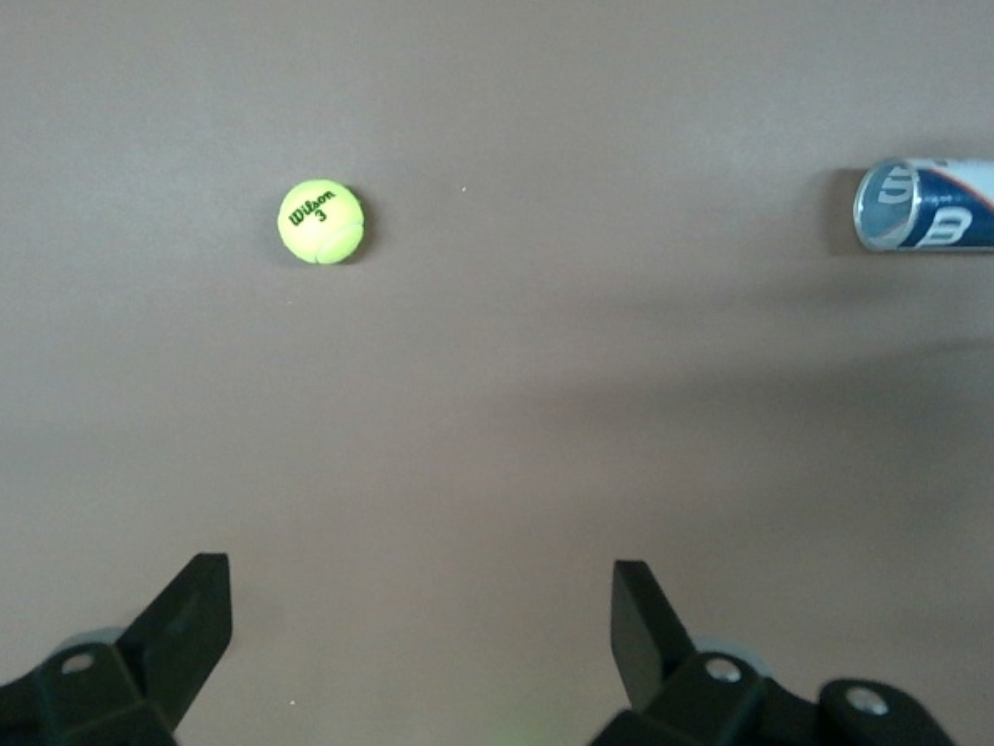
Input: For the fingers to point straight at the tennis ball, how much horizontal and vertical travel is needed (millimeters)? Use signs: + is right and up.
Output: -102, 135
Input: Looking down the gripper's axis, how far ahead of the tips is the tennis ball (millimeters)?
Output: 362
